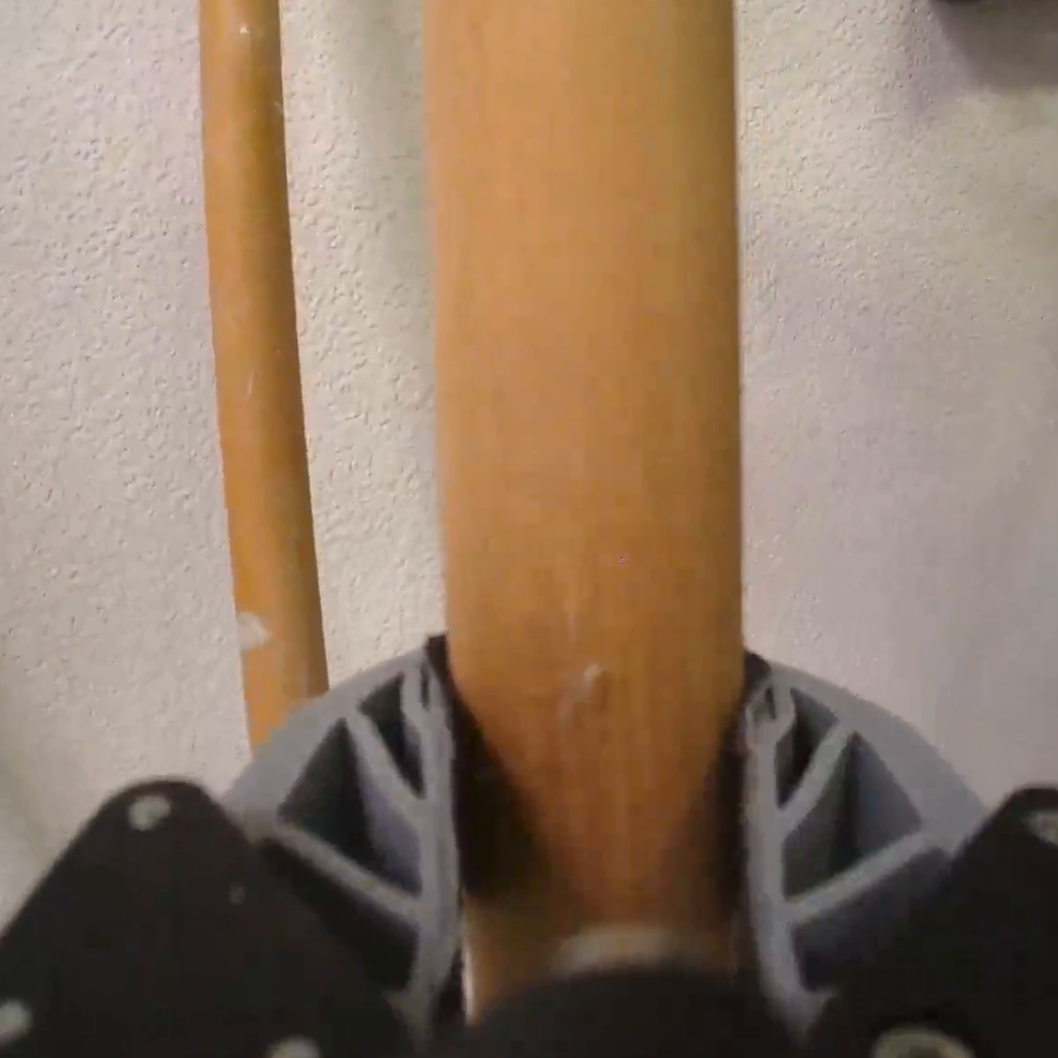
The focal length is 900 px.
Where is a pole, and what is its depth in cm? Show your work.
Location: (568, 128)
Opposite edges: (433, 236), (739, 228)
Span in the image = sqrt((739 - 433)**2 + (236 - 228)**2) = 306 px
Physical span ~ 3.4 cm
Depth = focal length * physical span / span in the image = 900 * 3.4 / 306 = 10.0 cm
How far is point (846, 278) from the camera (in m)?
0.404
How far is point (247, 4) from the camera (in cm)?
24.6
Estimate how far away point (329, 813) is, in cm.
9.3
